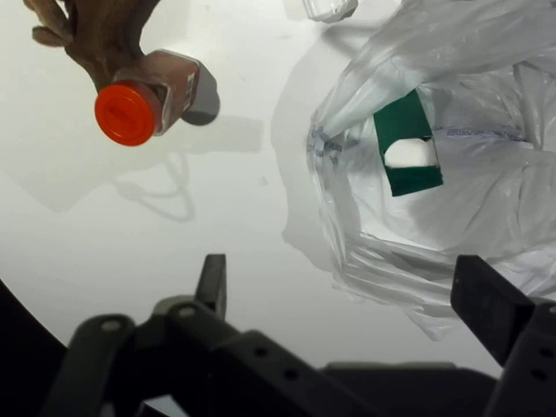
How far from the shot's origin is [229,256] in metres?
0.490

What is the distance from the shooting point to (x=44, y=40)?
0.316 metres

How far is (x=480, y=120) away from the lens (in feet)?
1.176

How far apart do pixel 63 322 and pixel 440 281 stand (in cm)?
50.4

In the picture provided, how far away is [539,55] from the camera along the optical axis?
315mm

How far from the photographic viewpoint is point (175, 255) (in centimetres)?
49.9

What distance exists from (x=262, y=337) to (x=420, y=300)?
30.0 cm

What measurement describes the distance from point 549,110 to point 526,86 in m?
0.029

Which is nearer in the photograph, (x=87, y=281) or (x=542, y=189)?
(x=542, y=189)

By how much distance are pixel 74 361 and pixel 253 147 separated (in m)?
0.332

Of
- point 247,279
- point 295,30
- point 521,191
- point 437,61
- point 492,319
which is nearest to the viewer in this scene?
point 492,319

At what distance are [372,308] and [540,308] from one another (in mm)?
395

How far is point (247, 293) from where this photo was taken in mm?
518

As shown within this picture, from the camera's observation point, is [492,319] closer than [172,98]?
Yes

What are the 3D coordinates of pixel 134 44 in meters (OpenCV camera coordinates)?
(-0.124, -0.141, 0.362)

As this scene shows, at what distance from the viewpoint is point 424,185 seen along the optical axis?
27.8cm

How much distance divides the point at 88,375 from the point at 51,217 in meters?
0.466

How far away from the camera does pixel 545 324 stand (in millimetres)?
112

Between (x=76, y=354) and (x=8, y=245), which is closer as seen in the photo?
(x=76, y=354)

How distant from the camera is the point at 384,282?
14.59 inches

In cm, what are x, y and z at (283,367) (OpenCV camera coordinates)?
(0.1, 3.2, 8.6)

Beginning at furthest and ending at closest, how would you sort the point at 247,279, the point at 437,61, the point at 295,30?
the point at 247,279
the point at 295,30
the point at 437,61

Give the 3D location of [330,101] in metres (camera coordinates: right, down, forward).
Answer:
(0.038, -0.078, 0.309)
